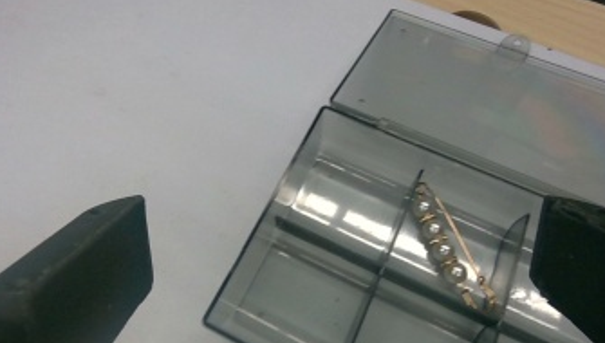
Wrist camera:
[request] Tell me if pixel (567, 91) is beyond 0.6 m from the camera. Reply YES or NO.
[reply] NO.
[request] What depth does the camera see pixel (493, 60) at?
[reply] 27.3 cm, roughly.
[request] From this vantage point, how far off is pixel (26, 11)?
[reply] The depth is 29.6 cm.
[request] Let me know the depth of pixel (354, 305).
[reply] Depth: 20.3 cm.
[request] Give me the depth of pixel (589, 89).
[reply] The camera is 26.1 cm from pixel (589, 89).
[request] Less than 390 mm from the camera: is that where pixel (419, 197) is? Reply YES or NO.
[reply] YES.
